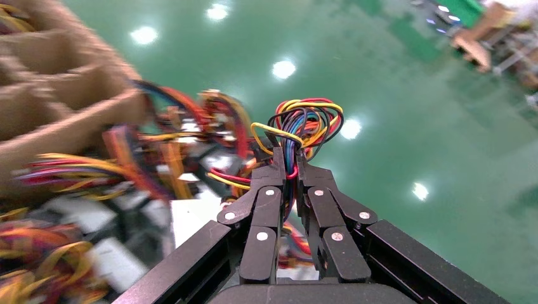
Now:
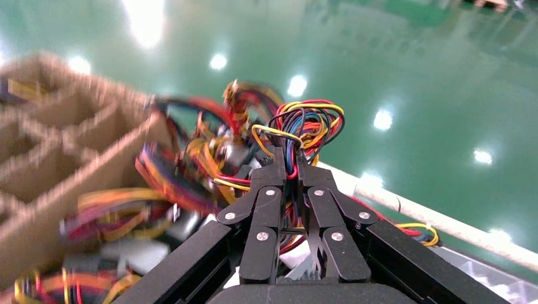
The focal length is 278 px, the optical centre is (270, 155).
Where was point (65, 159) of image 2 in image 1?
[35, 104]
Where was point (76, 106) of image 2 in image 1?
[58, 54]
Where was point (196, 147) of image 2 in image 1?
[165, 136]
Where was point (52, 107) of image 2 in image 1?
[34, 47]
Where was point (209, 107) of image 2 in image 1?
[182, 100]
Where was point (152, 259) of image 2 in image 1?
[98, 220]
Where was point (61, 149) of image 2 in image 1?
[34, 94]
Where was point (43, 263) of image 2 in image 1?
out of view
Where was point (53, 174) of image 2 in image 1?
[20, 115]
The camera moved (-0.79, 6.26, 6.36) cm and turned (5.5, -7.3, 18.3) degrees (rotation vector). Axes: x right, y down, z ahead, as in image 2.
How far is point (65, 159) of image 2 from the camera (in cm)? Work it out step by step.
Match in image 1: (35, 104)
Lens distortion: small
Without the rotation = (35, 104) rotated by (-5.5, 7.3, -18.3) degrees = (90, 198)
Shift in y = 198 - 159 = 39 px
Pixels from centre = 198 - 155 = 43 px
Depth = (focal length * move down - pixels from centre * move ahead) / shift = (278 * 6.26 - 43 * 6.36) / 39 = (1740.28 - 273.48) / 39 = 1466.8 / 39 = 37.6 cm
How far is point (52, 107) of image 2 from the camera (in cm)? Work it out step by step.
Match in image 1: (34, 47)
Lens distortion: small
Without the rotation = (34, 47) rotated by (-5.5, 7.3, -18.3) degrees = (78, 149)
Shift in y = 149 - 107 = 42 px
Pixels from centre = 149 - 155 = -6 px
Depth = (focal length * move down - pixels from centre * move ahead) / shift = (278 * 6.26 - (-6) * 6.36) / 42 = (1740.28 - (-38.16)) / 42 = 1778.44 / 42 = 42.3 cm
